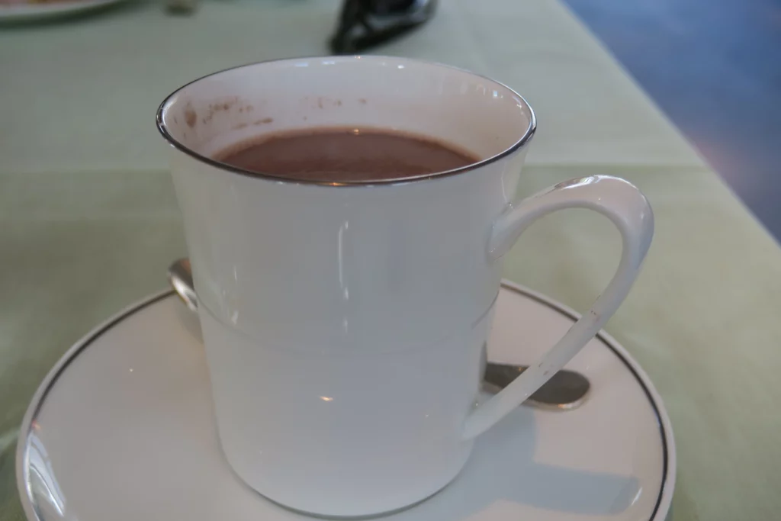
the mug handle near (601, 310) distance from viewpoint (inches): 8.7
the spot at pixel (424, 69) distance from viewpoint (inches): 10.6
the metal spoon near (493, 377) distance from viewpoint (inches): 10.9
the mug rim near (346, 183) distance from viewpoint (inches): 7.7
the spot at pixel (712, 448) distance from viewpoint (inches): 10.6
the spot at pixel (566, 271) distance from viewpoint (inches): 13.7
